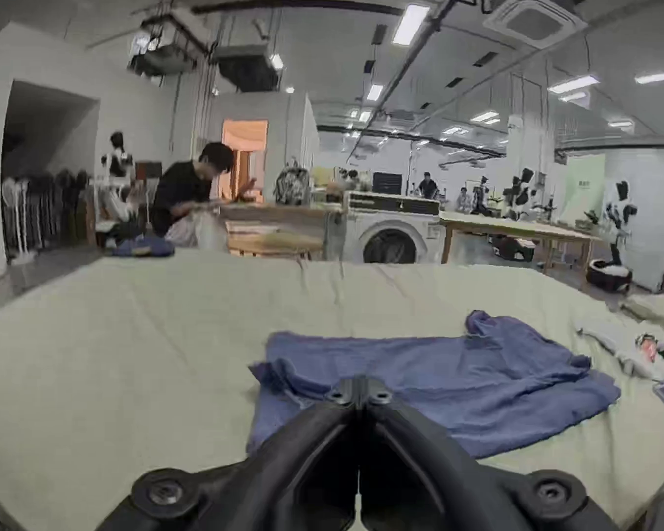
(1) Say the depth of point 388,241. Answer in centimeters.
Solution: 173.1 centimeters.
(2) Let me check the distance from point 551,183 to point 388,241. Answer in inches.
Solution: 255.7 inches.
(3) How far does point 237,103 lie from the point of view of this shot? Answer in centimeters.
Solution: 576.3 centimeters.
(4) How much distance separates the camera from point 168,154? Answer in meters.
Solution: 5.316 meters.
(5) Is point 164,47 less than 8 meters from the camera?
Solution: Yes.
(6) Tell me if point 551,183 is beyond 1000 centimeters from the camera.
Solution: No.
